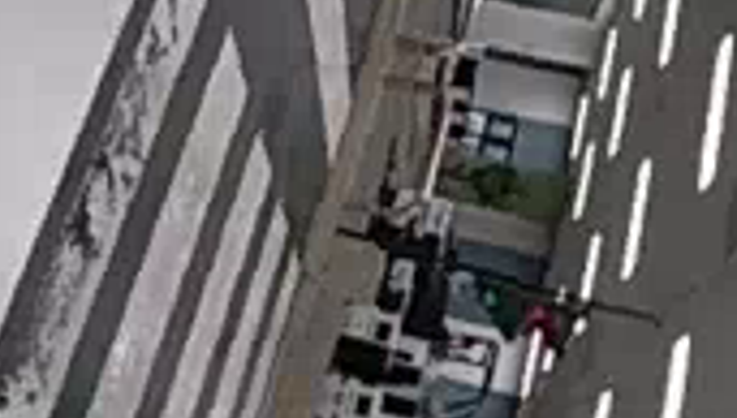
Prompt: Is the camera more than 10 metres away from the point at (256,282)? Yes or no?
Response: no

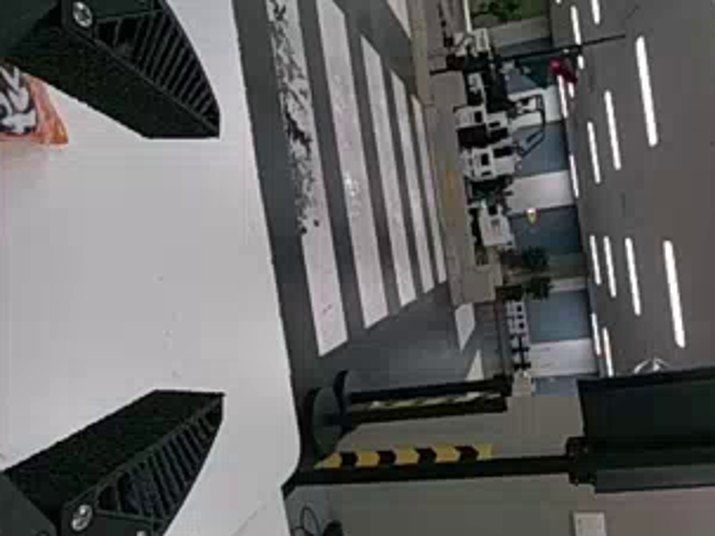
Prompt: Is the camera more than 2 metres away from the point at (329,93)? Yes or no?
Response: yes

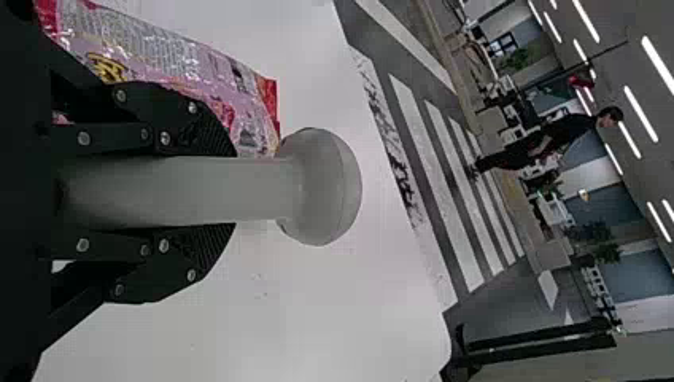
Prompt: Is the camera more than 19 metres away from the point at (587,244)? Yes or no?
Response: no

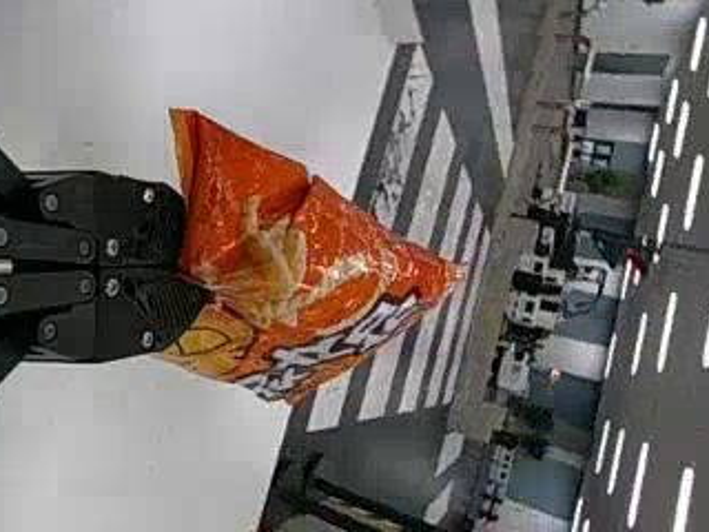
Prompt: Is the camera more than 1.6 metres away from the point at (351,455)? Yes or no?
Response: yes

